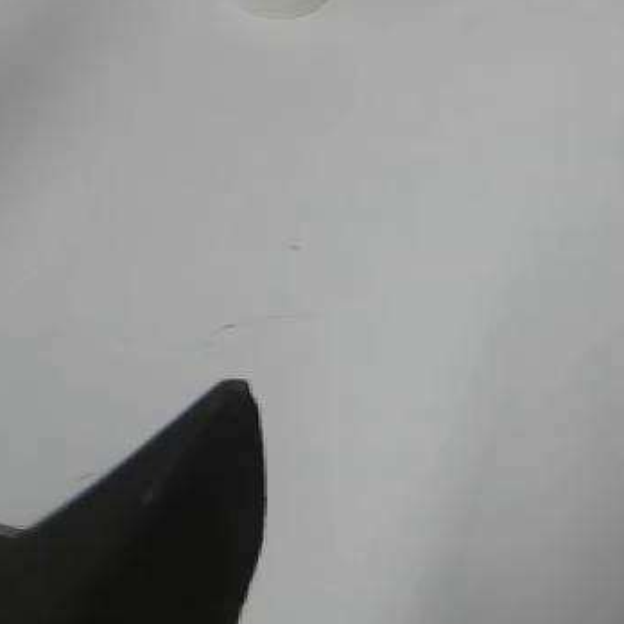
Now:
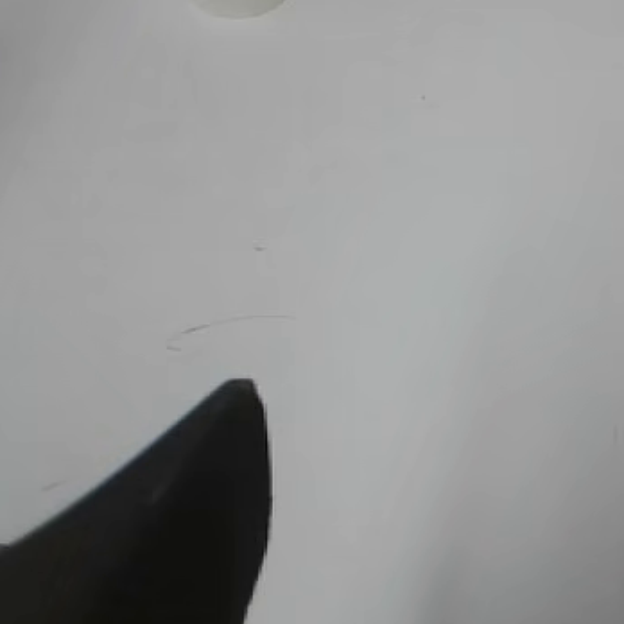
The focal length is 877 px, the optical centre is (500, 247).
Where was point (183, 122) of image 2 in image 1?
[223, 121]
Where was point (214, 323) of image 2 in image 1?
[245, 321]
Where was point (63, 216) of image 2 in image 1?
[102, 209]
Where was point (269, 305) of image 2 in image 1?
[301, 305]
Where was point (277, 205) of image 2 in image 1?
[311, 205]
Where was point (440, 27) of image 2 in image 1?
[479, 33]
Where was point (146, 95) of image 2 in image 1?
[187, 93]
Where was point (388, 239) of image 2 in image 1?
[420, 243]
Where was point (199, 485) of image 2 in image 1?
on the gripper
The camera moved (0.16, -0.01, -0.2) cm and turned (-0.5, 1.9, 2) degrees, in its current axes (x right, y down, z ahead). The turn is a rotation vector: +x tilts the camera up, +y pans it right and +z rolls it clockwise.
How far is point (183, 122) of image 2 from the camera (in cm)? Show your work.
Same point in image 1: (223, 121)
Lens distortion: small
Without the rotation = (223, 121) rotated by (0.5, -1.9, -2) degrees = (186, 122)
Parallax in x = 186 − 183 = 3 px, too small to triangulate
Depth by eye ≈ 43.3 cm
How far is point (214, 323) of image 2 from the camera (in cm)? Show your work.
Same point in image 1: (245, 321)
Lens distortion: small
Without the rotation = (245, 321) rotated by (0.5, -1.9, -2) degrees = (216, 323)
Parallax in x = 216 − 214 = 2 px, too small to triangulate
Depth by eye ≈ 36.7 cm
